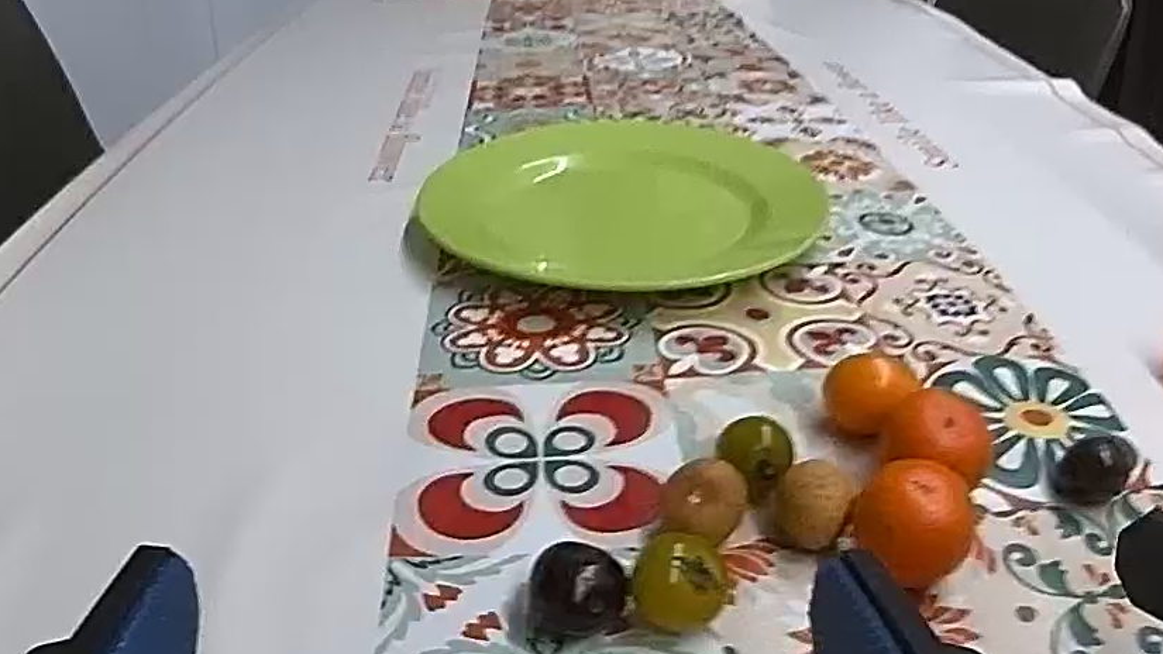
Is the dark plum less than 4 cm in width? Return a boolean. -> True
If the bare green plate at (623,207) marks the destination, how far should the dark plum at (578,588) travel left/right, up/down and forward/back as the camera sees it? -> 4.6 cm right / 13.4 cm up / 24.2 cm forward.
